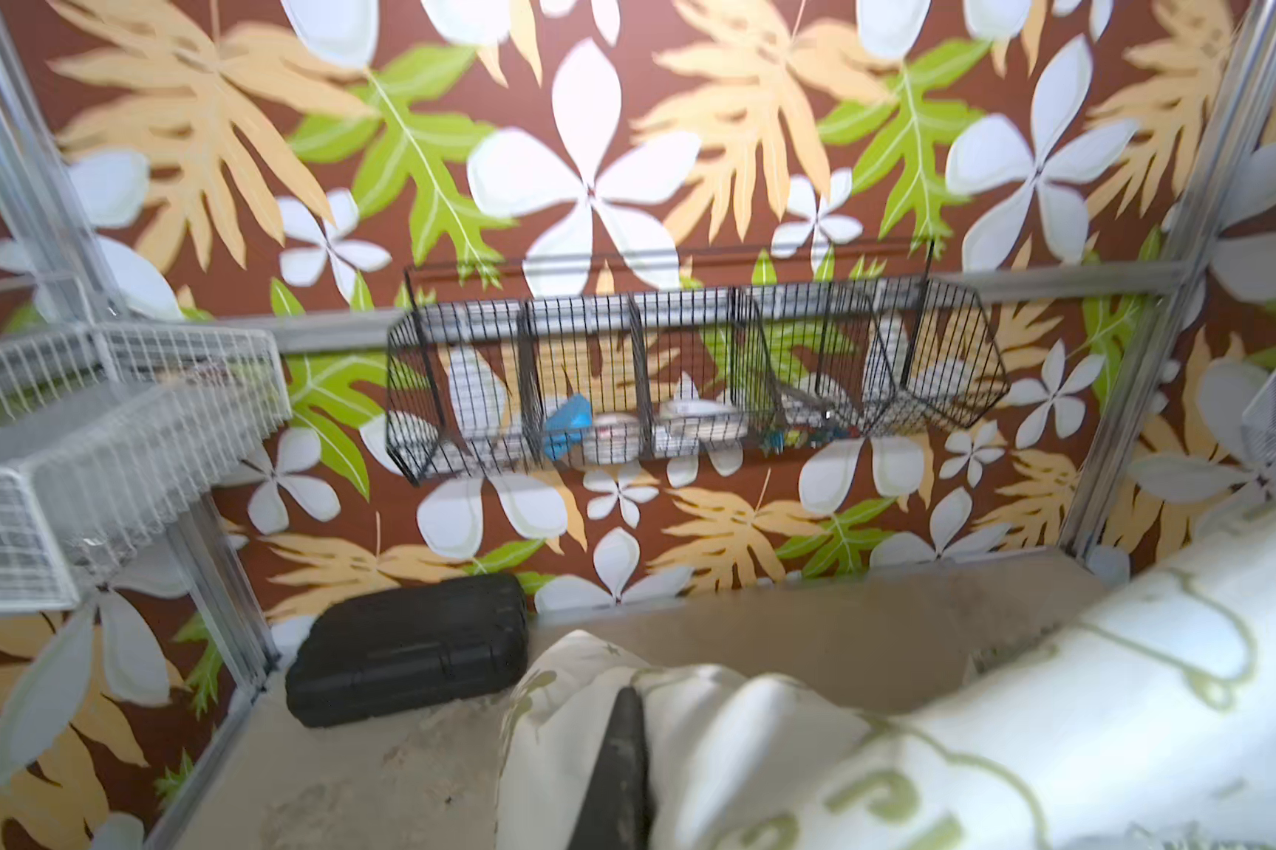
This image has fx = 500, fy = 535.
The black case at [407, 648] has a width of 14.0 centimeters.
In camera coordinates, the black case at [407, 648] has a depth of 55.2 centimeters.
